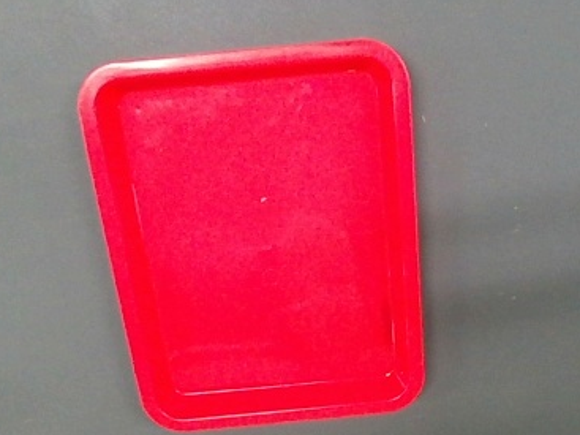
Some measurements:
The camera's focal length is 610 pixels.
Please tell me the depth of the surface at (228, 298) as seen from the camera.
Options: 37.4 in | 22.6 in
22.6 in
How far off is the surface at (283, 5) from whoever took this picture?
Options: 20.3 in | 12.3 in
20.3 in
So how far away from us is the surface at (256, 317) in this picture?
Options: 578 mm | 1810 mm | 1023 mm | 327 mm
578 mm
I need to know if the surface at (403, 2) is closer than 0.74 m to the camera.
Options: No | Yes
Yes
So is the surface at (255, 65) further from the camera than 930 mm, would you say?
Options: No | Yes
No
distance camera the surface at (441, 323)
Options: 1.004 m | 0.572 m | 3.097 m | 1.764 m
0.572 m
